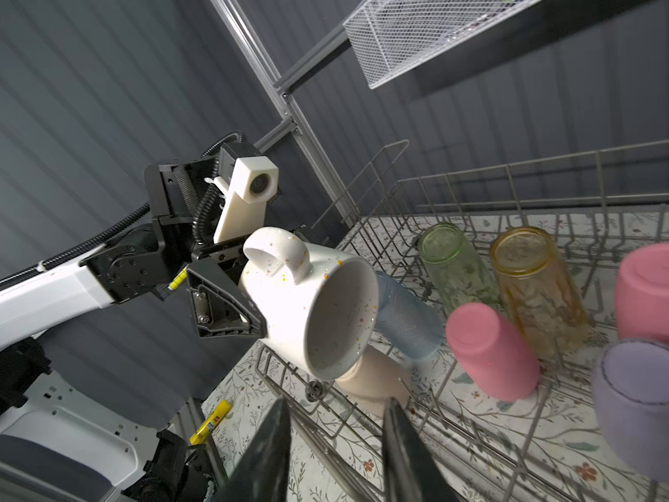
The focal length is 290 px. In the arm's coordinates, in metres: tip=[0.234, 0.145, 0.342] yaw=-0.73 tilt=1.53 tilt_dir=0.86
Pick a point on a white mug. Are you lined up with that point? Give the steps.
White mug: at (309, 284)
Spot straight below the gripper: below the picture
Offset right in the picture: about -0.022 m
Offset up in the picture: about 0.094 m
Picture right, in the arm's axes = (cos(yaw), sin(yaw)) = (cos(-0.73), sin(-0.73)) = (0.745, -0.667)
Picture up, in the arm's axes = (-sin(yaw), cos(yaw)) = (0.667, 0.745)
Move = offset right * picture right + offset up * picture up = -0.022 * (0.745, -0.667) + 0.094 * (0.667, 0.745) = (0.046, 0.085) m
New position = tip + move = (0.234, 0.145) + (0.046, 0.085) = (0.280, 0.230) m
Distance to move = sqrt(0.046^2 + 0.085^2) = 0.097 m
Lined up (within 0.02 m)? 0.097 >= 0.02, so no
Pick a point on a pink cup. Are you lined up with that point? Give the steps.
Pink cup: at (494, 354)
Spot straight below the gripper: below the picture
Offset right in the picture: about 0.073 m
Offset up in the picture: about 0.146 m
Picture right, in the arm's axes = (cos(yaw), sin(yaw)) = (cos(-0.73), sin(-0.73)) = (0.745, -0.667)
Picture up, in the arm's axes = (-sin(yaw), cos(yaw)) = (0.667, 0.745)
Move = offset right * picture right + offset up * picture up = 0.073 * (0.745, -0.667) + 0.146 * (0.667, 0.745) = (0.152, 0.060) m
New position = tip + move = (0.234, 0.145) + (0.152, 0.060) = (0.386, 0.205) m
Distance to move = sqrt(0.152^2 + 0.060^2) = 0.163 m
Lined up (within 0.02 m)? 0.163 >= 0.02, so no
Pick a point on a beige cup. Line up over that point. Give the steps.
Beige cup: at (369, 382)
Spot straight below the gripper: below the picture
Offset right in the picture: about -0.072 m
Offset up in the picture: about 0.181 m
Picture right, in the arm's axes = (cos(yaw), sin(yaw)) = (cos(-0.73), sin(-0.73)) = (0.745, -0.667)
Picture up, in the arm's axes = (-sin(yaw), cos(yaw)) = (0.667, 0.745)
Move = offset right * picture right + offset up * picture up = -0.072 * (0.745, -0.667) + 0.181 * (0.667, 0.745) = (0.067, 0.183) m
New position = tip + move = (0.234, 0.145) + (0.067, 0.183) = (0.301, 0.328) m
Distance to move = sqrt(0.067^2 + 0.183^2) = 0.195 m
Lined up before the move (within 0.02 m)? 0.195 >= 0.02, so no
